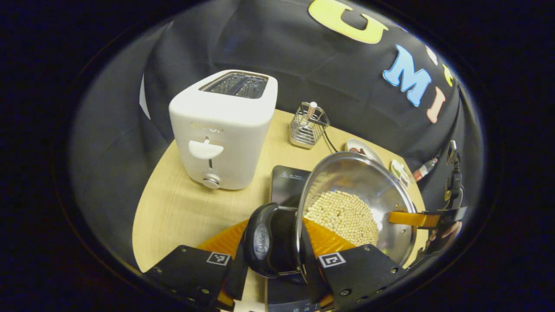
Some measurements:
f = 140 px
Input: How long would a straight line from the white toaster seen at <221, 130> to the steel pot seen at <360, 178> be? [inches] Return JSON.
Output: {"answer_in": 10.1}
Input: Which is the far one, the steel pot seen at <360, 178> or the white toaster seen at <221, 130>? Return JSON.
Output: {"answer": "steel pot"}
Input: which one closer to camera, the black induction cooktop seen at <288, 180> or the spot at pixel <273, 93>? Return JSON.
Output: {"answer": "spot at pixel <273, 93>"}
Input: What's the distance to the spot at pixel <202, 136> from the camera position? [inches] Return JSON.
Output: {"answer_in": 5.2}
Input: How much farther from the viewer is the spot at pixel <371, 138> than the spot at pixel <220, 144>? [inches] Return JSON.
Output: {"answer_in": 19.3}
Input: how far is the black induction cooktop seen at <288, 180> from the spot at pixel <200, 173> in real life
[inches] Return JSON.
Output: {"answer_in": 5.6}
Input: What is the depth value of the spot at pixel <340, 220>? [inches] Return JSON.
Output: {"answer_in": 7.7}
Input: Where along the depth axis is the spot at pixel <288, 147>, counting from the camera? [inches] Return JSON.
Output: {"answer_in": 14.6}
